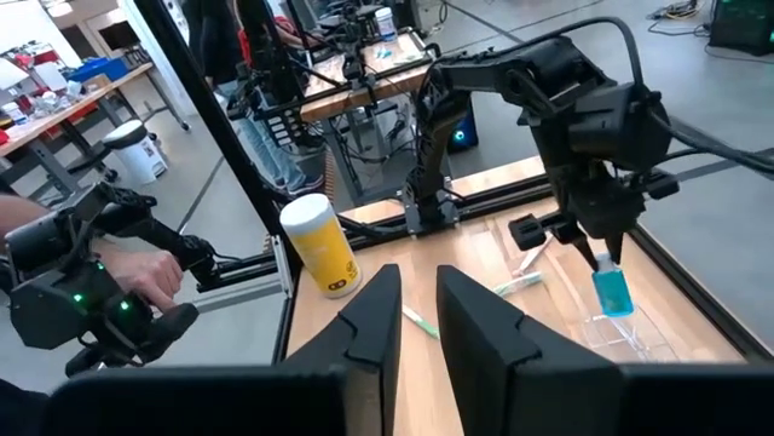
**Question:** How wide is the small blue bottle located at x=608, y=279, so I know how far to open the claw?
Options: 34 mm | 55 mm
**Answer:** 34 mm

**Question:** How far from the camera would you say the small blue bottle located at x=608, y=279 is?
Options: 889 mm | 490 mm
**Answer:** 490 mm

